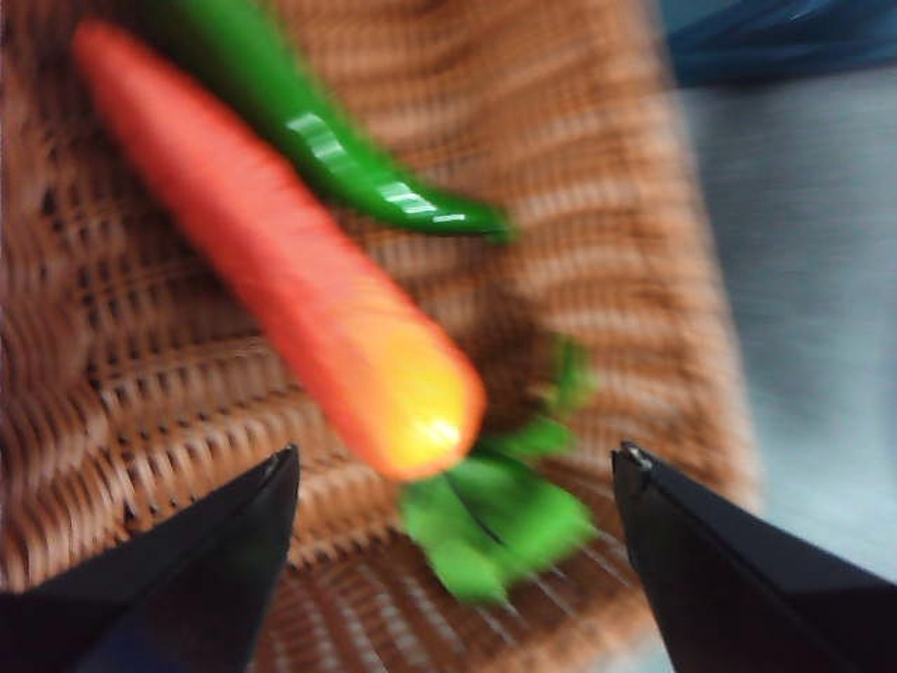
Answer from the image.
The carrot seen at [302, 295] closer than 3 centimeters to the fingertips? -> No
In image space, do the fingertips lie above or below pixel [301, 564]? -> In the picture, the fingertips are above pixel [301, 564].
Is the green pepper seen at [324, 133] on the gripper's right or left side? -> Hmm, left.
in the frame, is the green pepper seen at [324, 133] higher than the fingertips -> Yes.
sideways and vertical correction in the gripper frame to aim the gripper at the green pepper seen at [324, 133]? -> It's 3.7 centimeters to the left and 6.3 centimeters up in the gripper's frame.
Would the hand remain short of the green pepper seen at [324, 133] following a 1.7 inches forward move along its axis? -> Yes
